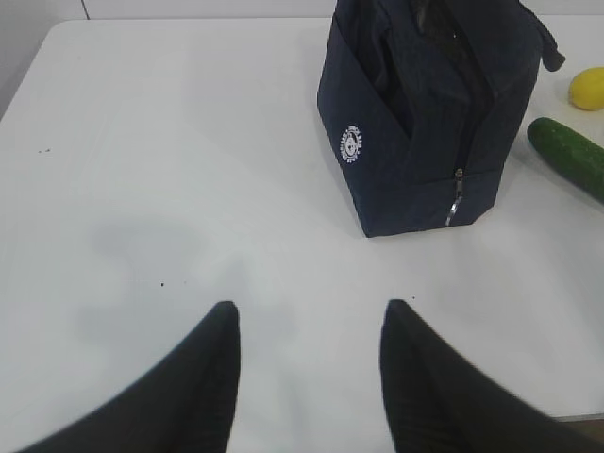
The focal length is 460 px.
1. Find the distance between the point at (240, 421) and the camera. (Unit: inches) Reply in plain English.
11.9 in or so.
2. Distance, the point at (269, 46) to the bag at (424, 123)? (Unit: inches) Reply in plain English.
They're about 11.8 in apart.
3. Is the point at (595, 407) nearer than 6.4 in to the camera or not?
no
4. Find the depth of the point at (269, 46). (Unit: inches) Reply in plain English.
22.0 in, roughly.
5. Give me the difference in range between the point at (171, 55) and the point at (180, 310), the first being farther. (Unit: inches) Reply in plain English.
I'd say 7.8 in.
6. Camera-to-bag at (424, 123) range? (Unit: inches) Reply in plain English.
The camera is 12.7 in from the bag at (424, 123).
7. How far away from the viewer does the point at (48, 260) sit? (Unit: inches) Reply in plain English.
Close to 14.6 in.
